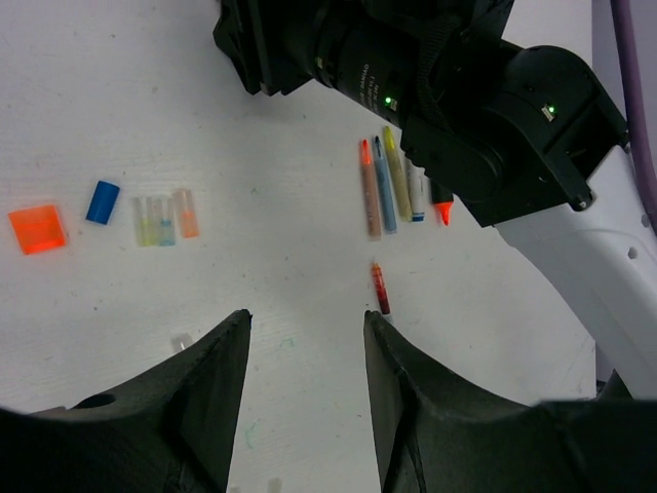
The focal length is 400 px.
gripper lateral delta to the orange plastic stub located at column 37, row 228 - 197 mm to the left
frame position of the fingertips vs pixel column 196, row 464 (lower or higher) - higher
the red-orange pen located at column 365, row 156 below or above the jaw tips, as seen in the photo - above
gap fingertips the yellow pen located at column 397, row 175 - 318 mm
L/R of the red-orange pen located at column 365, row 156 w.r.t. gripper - right
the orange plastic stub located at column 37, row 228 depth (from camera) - 275 mm
